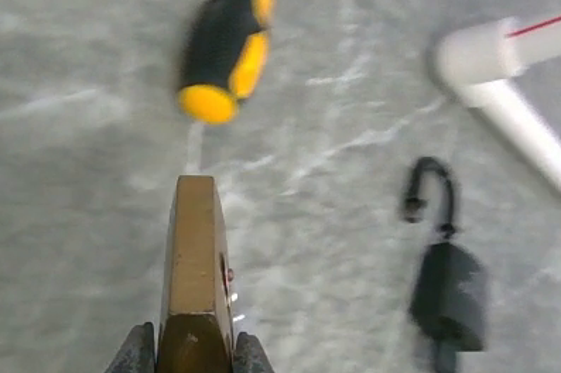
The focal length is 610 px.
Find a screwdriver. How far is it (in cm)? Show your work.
Position in the image: (225, 52)
Opposite edges: (199, 12), (267, 33)
Size in the image = √((267 - 199)² + (33 - 12)²) = 71 px
True size ≈ 2.7 cm
Depth = focal length · true size / size in the image = 610 · 2.7 / 71 = 23.2 cm
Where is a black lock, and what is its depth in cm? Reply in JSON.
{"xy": [450, 297], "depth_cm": 33.6}
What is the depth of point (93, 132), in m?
0.215
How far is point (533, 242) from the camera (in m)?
0.487
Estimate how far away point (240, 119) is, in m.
0.265
